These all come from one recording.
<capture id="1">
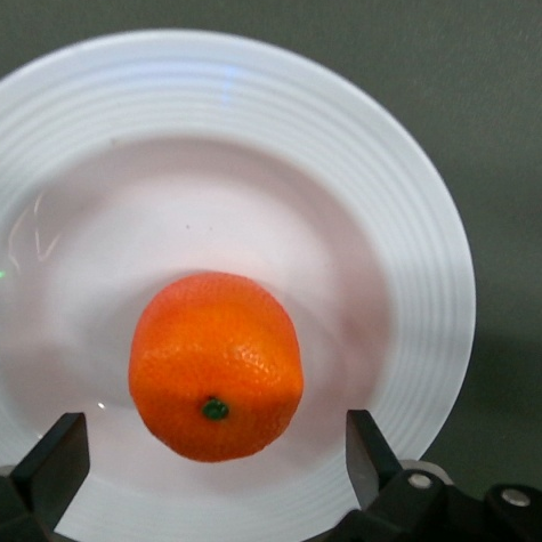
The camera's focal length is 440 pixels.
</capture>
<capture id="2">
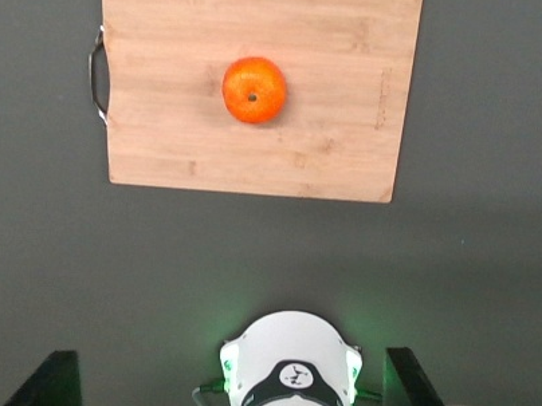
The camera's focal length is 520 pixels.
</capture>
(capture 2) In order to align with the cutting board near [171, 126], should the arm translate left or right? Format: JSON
{"estimate": "left"}

